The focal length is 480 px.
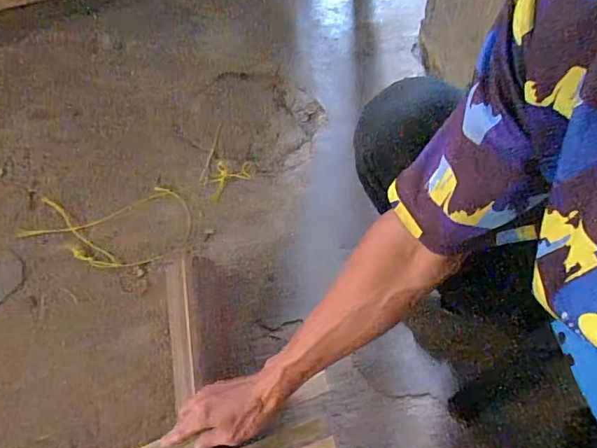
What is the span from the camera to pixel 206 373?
620 mm

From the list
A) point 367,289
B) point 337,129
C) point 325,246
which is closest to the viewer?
point 367,289

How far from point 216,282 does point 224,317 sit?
0.055 m

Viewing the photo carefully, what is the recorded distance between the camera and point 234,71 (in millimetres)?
893

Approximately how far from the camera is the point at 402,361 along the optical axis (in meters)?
0.624

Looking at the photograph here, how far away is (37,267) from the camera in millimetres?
701

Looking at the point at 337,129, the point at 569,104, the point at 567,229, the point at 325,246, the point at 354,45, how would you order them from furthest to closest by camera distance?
1. the point at 354,45
2. the point at 337,129
3. the point at 325,246
4. the point at 567,229
5. the point at 569,104

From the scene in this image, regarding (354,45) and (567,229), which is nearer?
(567,229)

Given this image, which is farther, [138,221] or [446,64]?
[446,64]

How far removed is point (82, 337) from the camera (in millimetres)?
665

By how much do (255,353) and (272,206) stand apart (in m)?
0.227

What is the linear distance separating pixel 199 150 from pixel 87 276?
26.2 cm

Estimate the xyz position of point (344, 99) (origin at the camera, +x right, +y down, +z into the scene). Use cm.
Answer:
(8.1, -21.8, 84.7)

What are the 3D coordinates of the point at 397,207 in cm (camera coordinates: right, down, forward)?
(7.6, -1.3, 37.1)

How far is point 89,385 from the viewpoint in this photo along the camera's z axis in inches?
24.84

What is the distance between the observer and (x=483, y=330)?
612 millimetres

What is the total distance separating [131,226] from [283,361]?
1.266ft

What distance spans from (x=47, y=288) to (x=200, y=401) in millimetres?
338

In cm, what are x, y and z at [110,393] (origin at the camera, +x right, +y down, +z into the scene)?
(-24.2, 21.8, 62.7)

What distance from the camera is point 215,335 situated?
651 mm

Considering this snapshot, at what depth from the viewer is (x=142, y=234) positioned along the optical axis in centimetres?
72.4

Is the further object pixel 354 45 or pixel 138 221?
pixel 354 45

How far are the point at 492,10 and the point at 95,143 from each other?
0.655m
